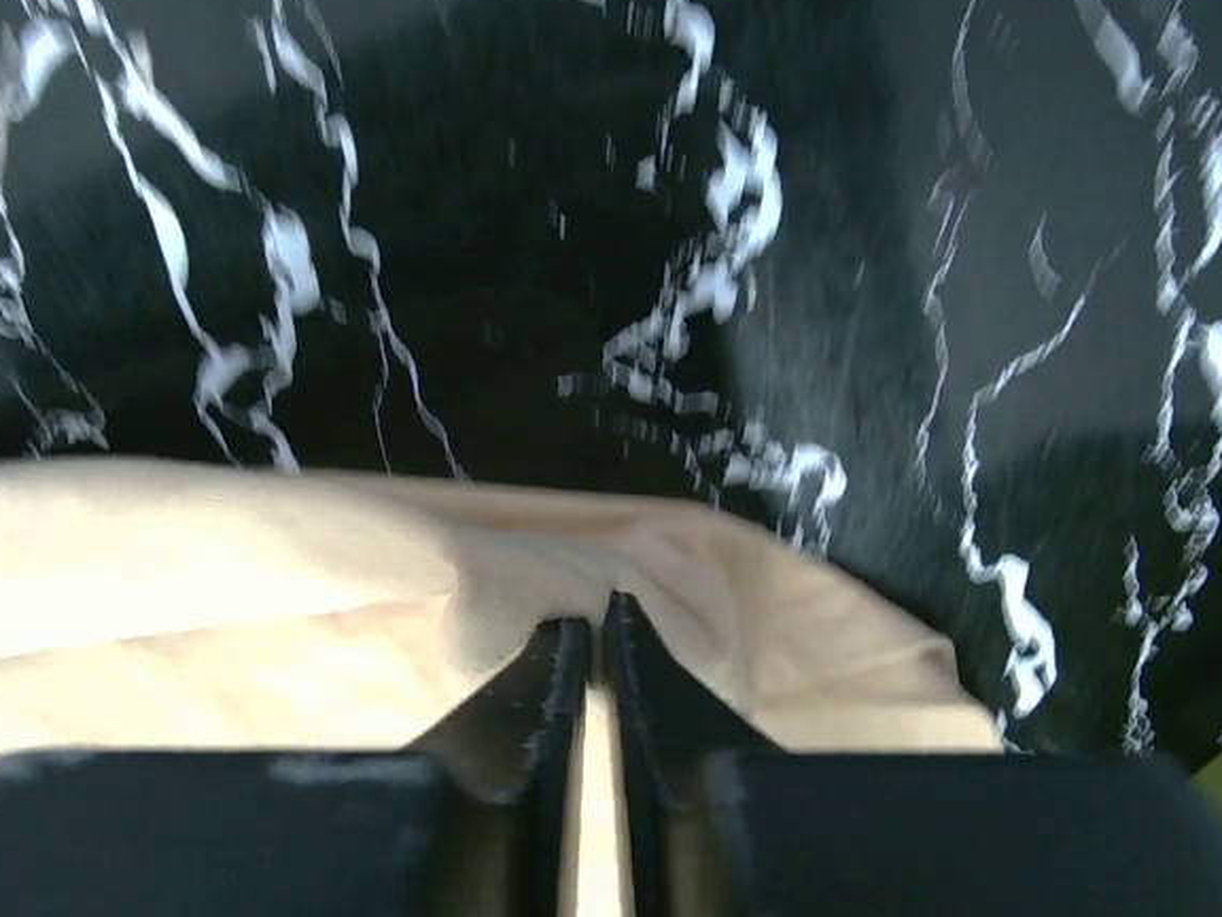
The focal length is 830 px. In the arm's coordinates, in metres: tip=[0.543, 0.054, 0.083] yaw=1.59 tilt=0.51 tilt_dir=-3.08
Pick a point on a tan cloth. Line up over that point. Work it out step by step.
Tan cloth: at (113, 601)
Spot straight below the gripper: (604, 483)
Error right in the picture: about -0.123 m
Error up in the picture: about -0.024 m
Picture right, in the arm's axes = (cos(yaw), sin(yaw)) = (cos(1.59), sin(1.59)) = (-0.019, 1.000)
Picture up, in the arm's axes = (-sin(yaw), cos(yaw)) = (-1.000, -0.019)
Move = error right * picture right + error up * picture up = -0.123 * (-0.019, 1.000) + (-0.024) * (-1.000, -0.019) = (0.026, -0.123) m
Target = tip + move = (0.543, 0.054) + (0.026, -0.123) = (0.569, -0.069) m
Distance to move = sqrt(0.026^2 + (-0.123)^2) = 0.126 m
Already lined up (within 0.02 m)? 0.126 >= 0.02, so no
